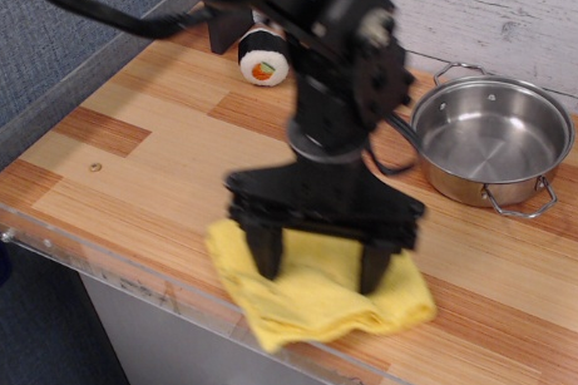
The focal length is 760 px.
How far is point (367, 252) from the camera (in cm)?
39.2
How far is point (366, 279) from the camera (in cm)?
40.9
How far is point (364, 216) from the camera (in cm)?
37.9
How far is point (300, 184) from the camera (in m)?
0.368
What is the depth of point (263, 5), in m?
0.245
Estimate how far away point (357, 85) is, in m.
0.309
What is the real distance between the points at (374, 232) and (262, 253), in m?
0.062
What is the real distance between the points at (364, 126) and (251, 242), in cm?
10.5
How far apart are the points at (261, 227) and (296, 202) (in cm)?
2.6
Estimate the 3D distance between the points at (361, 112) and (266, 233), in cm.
10.3
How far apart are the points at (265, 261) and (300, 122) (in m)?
0.098
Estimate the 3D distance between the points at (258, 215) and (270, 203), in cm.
1.0
